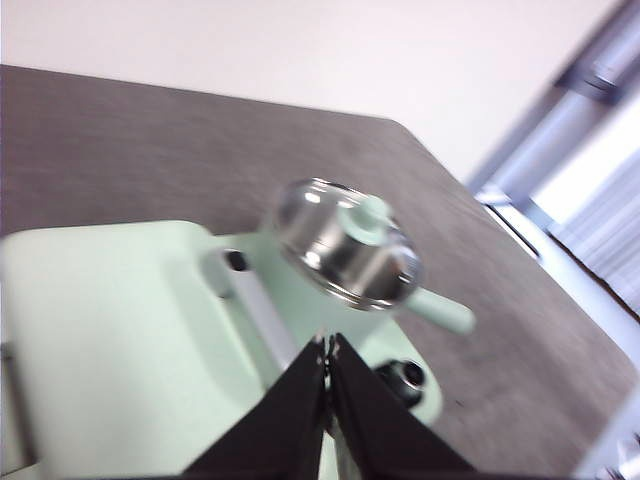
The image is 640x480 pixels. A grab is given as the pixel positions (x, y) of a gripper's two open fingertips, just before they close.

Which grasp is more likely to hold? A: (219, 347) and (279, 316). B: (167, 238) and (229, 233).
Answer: A

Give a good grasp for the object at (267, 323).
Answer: [[214, 345], [298, 342]]

